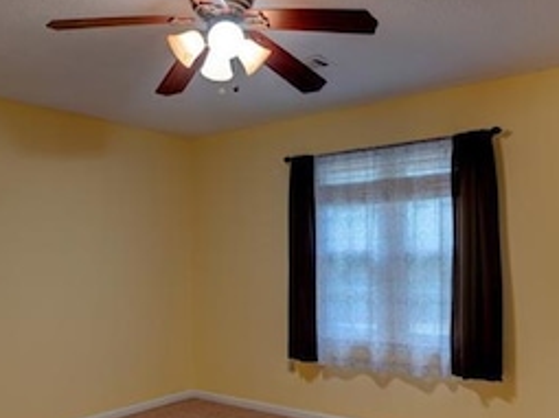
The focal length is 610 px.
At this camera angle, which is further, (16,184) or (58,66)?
(16,184)

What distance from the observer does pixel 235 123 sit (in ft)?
16.5

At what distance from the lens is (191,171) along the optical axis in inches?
220

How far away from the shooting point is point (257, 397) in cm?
498

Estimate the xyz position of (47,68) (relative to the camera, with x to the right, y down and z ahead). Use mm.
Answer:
(-1306, -778, 3609)

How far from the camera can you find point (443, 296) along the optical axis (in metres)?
3.92

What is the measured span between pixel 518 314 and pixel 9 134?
3.54 meters

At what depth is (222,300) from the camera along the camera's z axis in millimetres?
5311

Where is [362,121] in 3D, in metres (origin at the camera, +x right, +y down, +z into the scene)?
(0.62, -0.62, 4.50)

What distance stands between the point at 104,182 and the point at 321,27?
3.09m

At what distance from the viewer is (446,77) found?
3826 mm

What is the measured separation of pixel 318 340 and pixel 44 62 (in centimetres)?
261

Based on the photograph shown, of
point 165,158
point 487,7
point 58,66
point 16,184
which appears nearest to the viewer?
point 487,7

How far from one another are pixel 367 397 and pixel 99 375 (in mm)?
2061

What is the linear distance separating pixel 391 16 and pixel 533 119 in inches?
53.4

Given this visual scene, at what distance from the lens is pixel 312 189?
4658 millimetres

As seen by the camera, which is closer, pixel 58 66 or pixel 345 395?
pixel 58 66

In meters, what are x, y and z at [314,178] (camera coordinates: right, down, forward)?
(0.28, -0.22, 4.68)

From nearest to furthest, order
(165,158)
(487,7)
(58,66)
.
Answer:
(487,7) → (58,66) → (165,158)

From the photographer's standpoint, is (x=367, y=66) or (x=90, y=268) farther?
(x=90, y=268)

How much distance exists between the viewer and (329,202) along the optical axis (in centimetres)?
457

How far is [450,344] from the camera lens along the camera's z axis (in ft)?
12.6

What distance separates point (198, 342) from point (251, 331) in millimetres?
647
